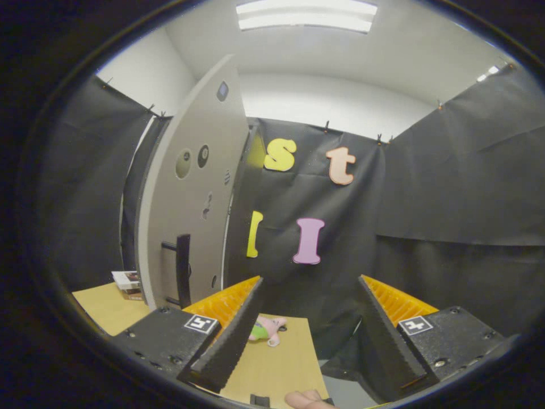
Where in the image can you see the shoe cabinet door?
[193, 193]

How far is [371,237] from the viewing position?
921 mm

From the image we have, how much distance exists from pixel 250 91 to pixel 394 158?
4.729 ft

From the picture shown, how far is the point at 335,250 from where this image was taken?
3.162ft

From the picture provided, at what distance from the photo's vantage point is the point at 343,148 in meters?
1.03

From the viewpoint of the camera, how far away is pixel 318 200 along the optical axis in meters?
1.02

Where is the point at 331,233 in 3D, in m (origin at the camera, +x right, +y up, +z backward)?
(0.326, -0.186, -0.979)

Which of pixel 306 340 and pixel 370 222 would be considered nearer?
pixel 306 340

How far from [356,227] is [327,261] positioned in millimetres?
276

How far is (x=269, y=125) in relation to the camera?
3.735 ft

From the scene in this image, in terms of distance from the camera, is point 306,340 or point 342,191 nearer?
point 306,340

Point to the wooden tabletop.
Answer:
(275, 363)

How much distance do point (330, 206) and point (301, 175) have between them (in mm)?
268

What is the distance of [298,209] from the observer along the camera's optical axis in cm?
104.0

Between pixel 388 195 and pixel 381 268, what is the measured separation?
0.49 metres

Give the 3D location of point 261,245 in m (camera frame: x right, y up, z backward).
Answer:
(-0.071, -0.275, -1.054)

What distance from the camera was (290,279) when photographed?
991 mm

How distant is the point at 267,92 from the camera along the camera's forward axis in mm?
1382
